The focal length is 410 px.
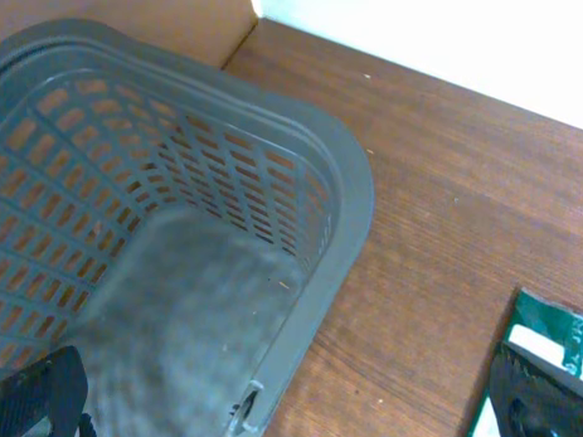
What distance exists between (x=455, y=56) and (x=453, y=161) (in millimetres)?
144

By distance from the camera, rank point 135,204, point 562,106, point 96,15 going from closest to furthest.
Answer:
1. point 96,15
2. point 135,204
3. point 562,106

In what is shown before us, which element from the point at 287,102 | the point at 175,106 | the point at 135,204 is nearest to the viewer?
the point at 287,102

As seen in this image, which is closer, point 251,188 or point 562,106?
point 251,188

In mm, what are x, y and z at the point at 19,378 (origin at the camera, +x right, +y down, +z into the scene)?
(-50, 29, 73)

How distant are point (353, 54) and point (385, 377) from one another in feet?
1.515

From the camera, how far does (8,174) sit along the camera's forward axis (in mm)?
326

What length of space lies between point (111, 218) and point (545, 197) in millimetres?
527

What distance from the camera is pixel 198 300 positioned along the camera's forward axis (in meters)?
0.478

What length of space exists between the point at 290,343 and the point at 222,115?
0.159 meters

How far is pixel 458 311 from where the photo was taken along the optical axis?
46.8 cm

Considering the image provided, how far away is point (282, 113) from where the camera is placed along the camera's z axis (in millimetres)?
245

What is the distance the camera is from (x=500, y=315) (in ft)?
1.517

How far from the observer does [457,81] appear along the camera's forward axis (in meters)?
0.587

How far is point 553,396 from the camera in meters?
0.074

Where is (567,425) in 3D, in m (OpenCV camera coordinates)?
(0.047, 0.035, 0.069)

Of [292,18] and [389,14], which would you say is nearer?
[389,14]

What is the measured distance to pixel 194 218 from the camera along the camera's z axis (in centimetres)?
51.9

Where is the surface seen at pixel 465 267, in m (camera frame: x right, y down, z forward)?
(0.207, 0.059, 0.487)

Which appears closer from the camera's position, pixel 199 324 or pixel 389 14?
pixel 199 324

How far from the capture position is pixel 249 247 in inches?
19.44

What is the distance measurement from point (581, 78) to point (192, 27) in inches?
19.43

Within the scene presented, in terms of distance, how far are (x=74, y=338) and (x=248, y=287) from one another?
0.697 feet
